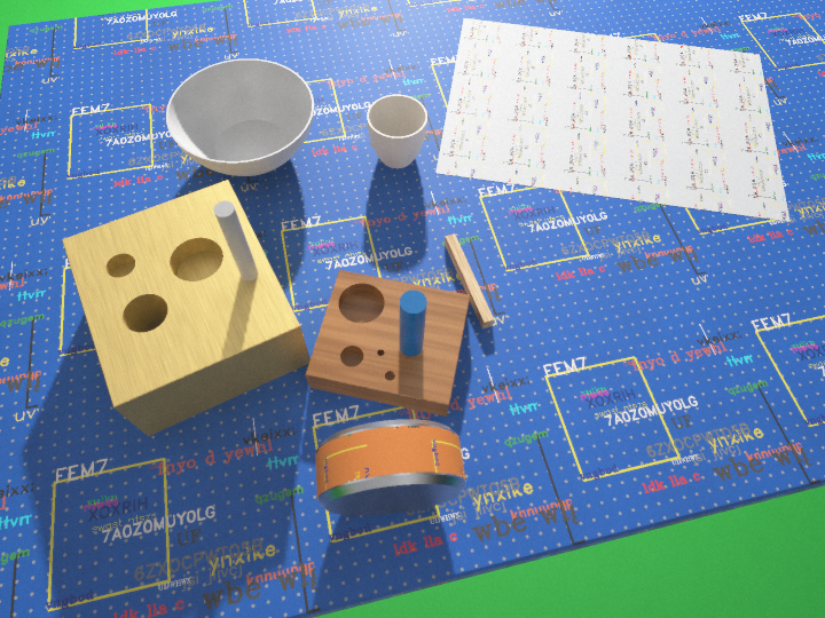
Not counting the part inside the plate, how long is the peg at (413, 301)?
~61mm

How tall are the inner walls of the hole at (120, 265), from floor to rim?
~11mm

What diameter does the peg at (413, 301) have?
~16mm

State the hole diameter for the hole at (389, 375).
~7mm

